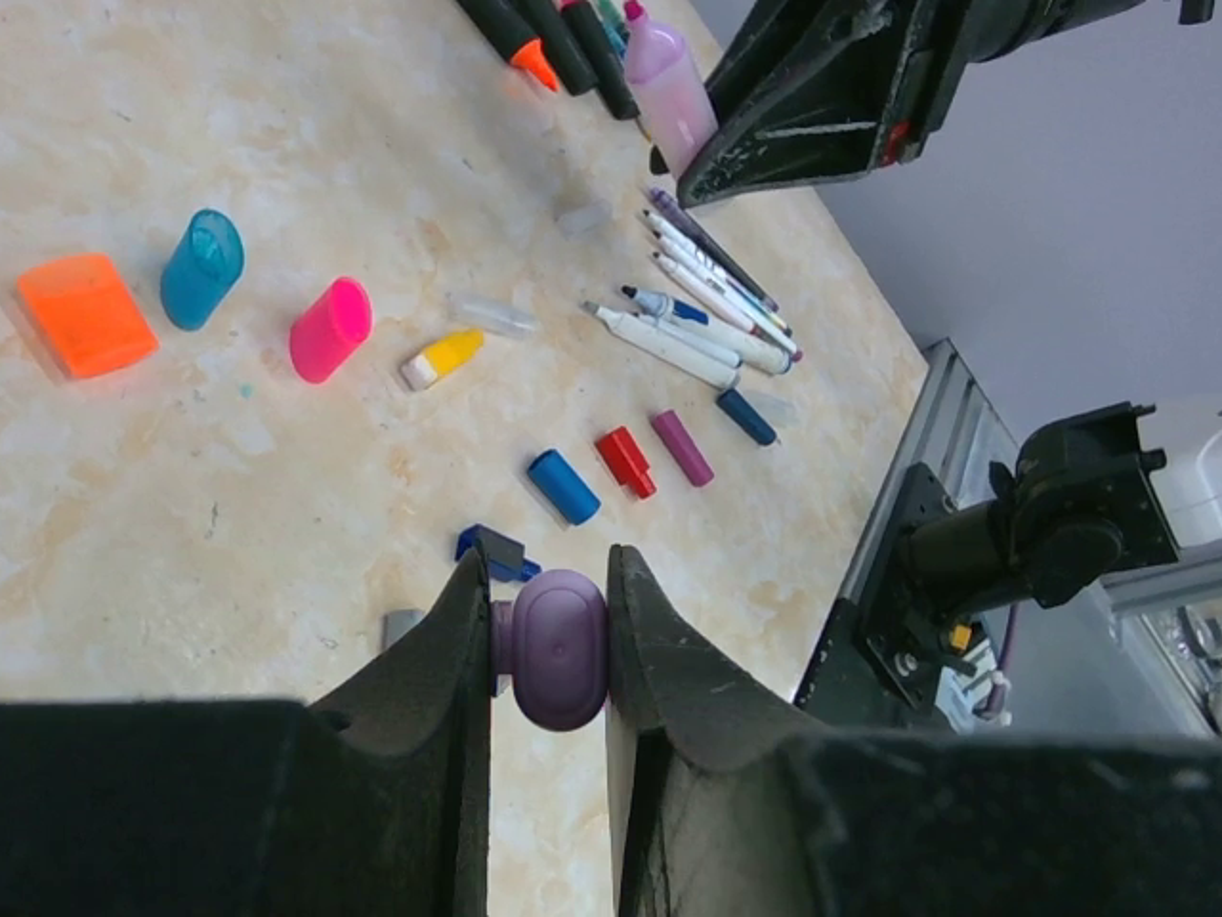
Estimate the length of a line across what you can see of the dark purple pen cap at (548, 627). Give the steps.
True size ≈ 2.2 cm
Edge pixels: (548, 572), (548, 728)
Apparent size = 728 - 572 = 156 px
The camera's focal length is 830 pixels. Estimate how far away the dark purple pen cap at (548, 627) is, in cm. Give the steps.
Distance = focal length * true size / apparent size = 830 * 2.2 / 156 = 11.7 cm
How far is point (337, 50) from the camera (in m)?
0.36
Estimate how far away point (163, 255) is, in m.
0.27
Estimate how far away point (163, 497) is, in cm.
24.1
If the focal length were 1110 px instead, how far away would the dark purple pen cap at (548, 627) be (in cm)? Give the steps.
Distance = focal length * true size / apparent size = 1110 * 2.2 / 156 = 15.7 cm
